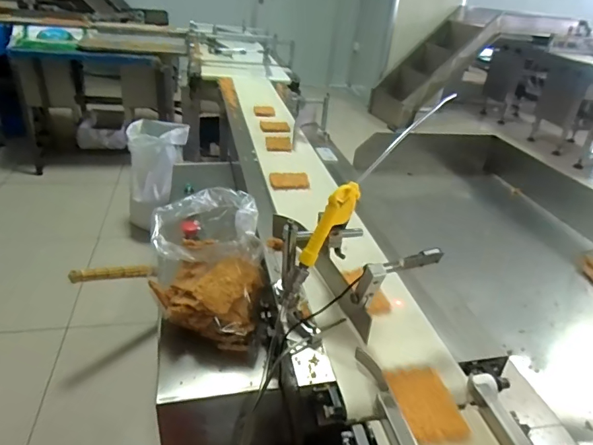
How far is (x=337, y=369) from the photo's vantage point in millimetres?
543

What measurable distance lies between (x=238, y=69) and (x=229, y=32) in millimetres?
635

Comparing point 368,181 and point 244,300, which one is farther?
point 368,181

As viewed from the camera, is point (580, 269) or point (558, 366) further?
point (580, 269)

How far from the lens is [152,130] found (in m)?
1.906

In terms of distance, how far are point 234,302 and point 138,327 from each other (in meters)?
0.883

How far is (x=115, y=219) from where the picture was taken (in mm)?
2021

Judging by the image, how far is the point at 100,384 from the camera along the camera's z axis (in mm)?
1246

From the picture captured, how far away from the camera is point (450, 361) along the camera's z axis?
0.566m

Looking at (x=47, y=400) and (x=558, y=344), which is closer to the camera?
(x=558, y=344)

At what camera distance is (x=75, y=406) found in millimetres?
1200

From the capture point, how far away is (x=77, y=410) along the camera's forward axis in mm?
1187

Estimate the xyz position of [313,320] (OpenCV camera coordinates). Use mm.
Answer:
(23, 134, 591)

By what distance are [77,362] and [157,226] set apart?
939mm

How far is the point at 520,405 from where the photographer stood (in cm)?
52.8

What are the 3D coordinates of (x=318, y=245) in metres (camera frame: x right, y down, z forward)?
(0.031, 0.032, 0.601)

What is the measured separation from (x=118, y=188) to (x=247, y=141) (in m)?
1.370

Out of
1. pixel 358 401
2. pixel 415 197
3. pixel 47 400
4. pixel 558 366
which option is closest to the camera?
pixel 358 401

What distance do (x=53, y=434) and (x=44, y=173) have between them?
5.327 ft

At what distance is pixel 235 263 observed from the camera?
2.359 ft

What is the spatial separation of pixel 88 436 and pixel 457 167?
121.1cm

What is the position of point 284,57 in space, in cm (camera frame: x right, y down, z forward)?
(-6.0, -80.9, 212.8)

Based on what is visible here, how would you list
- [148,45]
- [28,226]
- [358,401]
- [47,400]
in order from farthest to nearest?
[148,45] > [28,226] > [47,400] > [358,401]
